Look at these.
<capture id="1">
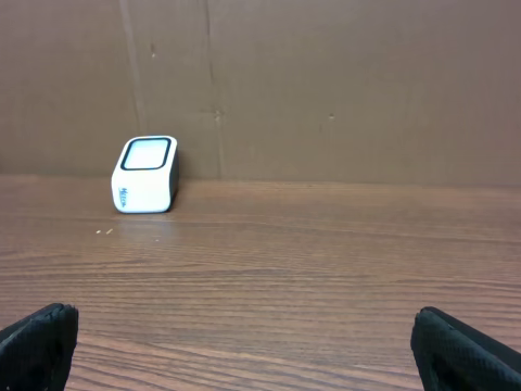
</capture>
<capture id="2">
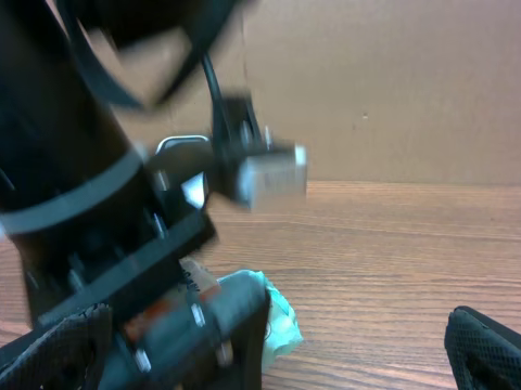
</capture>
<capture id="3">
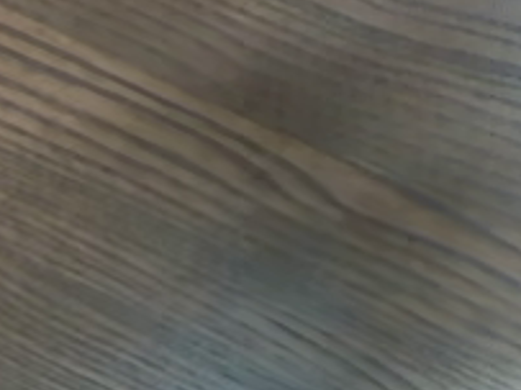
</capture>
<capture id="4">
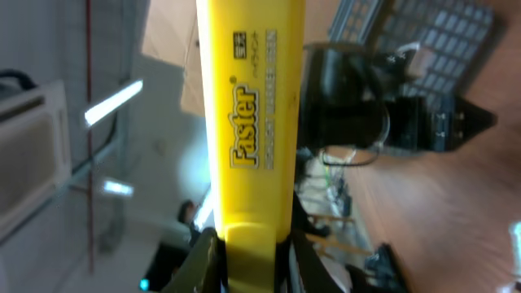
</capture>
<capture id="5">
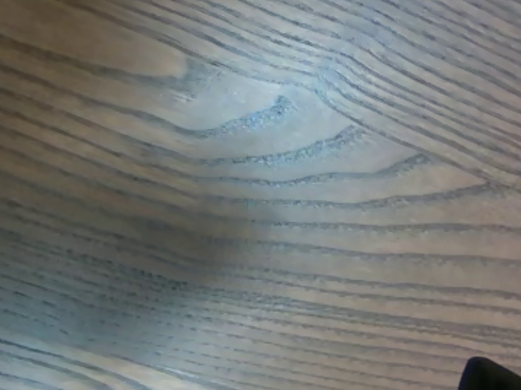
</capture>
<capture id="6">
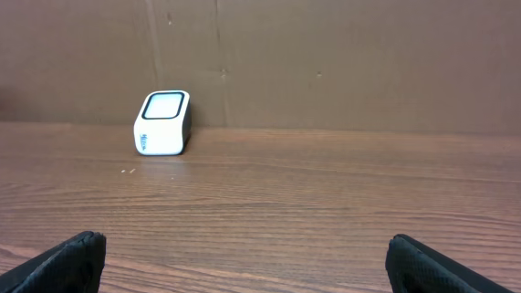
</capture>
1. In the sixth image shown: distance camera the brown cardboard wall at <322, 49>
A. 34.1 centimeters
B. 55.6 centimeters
B
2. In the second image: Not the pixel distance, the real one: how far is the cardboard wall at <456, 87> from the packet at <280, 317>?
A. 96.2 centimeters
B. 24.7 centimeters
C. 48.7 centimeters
C
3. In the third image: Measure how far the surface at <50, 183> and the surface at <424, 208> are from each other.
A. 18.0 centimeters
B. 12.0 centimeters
B
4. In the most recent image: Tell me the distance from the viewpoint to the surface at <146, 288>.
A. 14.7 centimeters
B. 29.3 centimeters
B
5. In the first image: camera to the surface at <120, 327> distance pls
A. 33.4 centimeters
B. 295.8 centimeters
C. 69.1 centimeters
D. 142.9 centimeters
A
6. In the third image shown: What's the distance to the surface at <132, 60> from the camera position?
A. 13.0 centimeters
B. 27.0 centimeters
B
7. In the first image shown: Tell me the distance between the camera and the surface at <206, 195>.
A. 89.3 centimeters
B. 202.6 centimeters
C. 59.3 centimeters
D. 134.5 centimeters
C
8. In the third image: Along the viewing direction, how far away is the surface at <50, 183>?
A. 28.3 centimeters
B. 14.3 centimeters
A
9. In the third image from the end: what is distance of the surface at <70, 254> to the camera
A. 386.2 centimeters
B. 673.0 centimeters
A
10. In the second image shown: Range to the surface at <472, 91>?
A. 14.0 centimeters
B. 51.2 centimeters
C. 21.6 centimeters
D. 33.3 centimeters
B
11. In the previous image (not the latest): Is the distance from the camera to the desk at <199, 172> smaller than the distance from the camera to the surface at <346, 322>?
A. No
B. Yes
B
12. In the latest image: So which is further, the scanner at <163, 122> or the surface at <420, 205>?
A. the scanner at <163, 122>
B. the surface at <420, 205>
A
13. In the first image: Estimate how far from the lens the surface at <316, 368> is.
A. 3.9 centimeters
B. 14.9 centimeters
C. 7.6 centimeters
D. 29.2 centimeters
D
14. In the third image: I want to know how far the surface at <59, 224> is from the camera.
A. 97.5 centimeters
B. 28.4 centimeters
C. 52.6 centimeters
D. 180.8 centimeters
B
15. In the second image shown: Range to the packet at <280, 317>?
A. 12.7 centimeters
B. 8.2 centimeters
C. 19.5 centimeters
C
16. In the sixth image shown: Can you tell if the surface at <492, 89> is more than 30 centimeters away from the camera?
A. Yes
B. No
A
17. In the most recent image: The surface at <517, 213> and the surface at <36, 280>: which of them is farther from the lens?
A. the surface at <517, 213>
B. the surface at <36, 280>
A
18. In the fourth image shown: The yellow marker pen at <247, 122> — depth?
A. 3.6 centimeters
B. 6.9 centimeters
B
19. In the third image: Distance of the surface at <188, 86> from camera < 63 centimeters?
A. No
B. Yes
B
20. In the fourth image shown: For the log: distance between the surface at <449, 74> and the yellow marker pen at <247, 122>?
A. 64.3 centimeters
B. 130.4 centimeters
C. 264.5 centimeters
A
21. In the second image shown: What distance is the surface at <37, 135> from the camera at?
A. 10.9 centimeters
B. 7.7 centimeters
A
